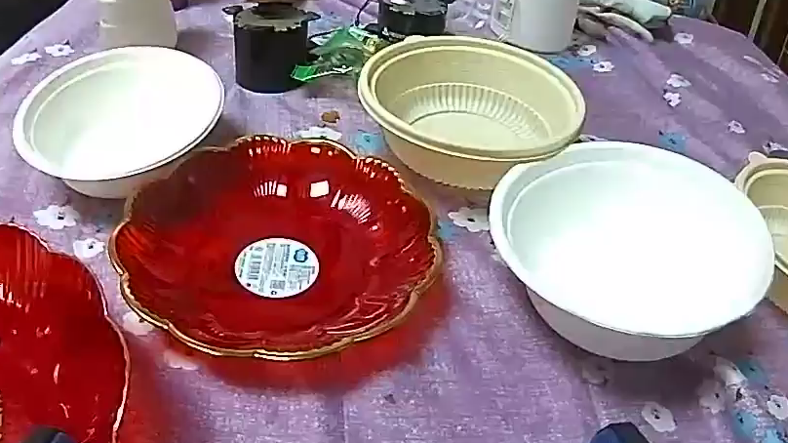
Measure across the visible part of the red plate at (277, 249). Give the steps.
Real size ≈ 16.2 cm
Edge pixels: (123, 293), (425, 204)
Apparent size = √((425 − 123)² + (293 − 204)²) = 315 px
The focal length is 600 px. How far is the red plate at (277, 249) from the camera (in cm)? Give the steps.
Depth = focal length × real size / apparent size = 600 × 16.2 / 315 = 30.9 cm
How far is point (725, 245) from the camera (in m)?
0.273
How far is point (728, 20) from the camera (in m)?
1.410
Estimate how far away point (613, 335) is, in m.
0.236
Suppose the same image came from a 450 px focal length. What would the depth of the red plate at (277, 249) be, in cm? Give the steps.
Depth = focal length × real size / apparent size = 450 × 16.2 / 315 = 23.1 cm
